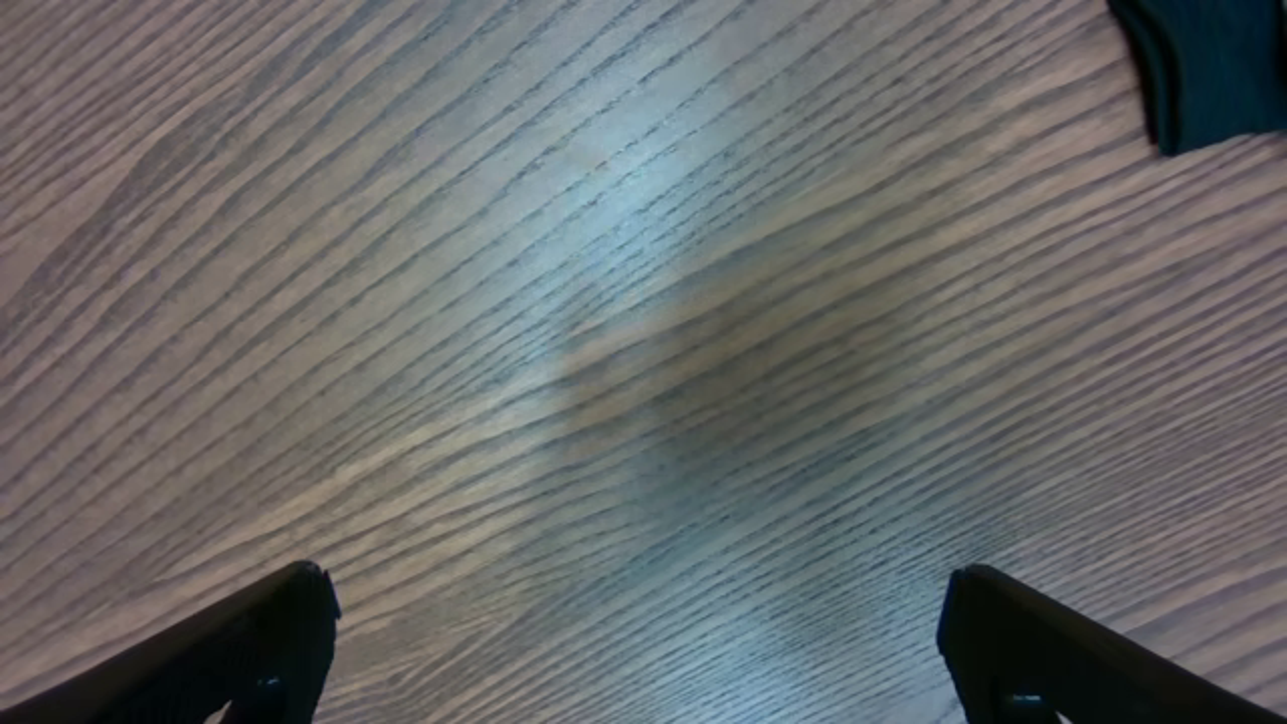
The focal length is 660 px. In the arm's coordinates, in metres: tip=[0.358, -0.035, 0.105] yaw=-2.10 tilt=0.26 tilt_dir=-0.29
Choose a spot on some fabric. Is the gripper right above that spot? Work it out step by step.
Fabric: pixel (1203, 41)
Where the gripper would land: (662, 408)
Error right in the picture ~ 0.141 m
Error up in the picture ~ 0.105 m
Picture right, in the arm's axes = (cos(yaw), sin(yaw)) = (cos(-2.10), sin(-2.10)) = (-0.505, -0.863)
Picture up, in the arm's axes = (-sin(yaw), cos(yaw)) = (0.863, -0.505)
Move = error right * picture right + error up * picture up = 0.141 * (-0.505, -0.863) + 0.105 * (0.863, -0.505) = (0.019, -0.175) m
Target = tip + move = (0.358, -0.035) + (0.019, -0.175) = (0.377, -0.210) m
Length of the move = sqrt(0.019**2 + (-0.175)**2) = 0.176 m
Lined up (within 0.02 m)? 0.176 >= 0.02, so no
